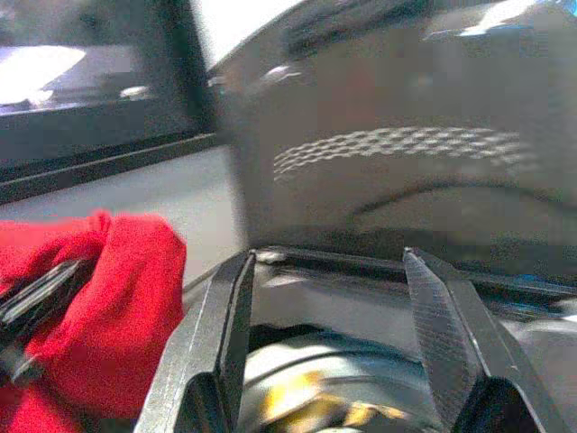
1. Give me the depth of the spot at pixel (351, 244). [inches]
Roughly 18.3 in
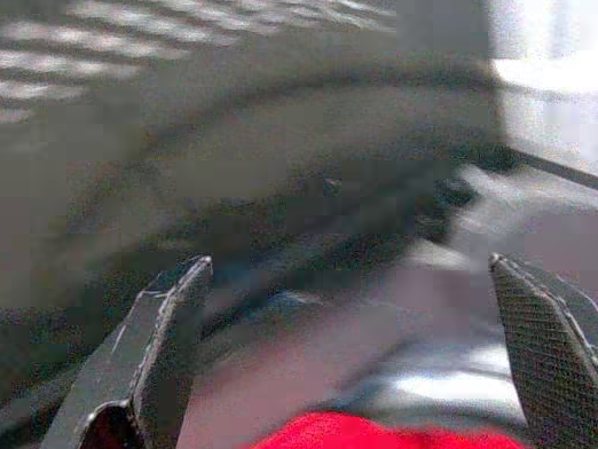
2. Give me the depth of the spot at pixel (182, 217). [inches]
Roughly 9.1 in
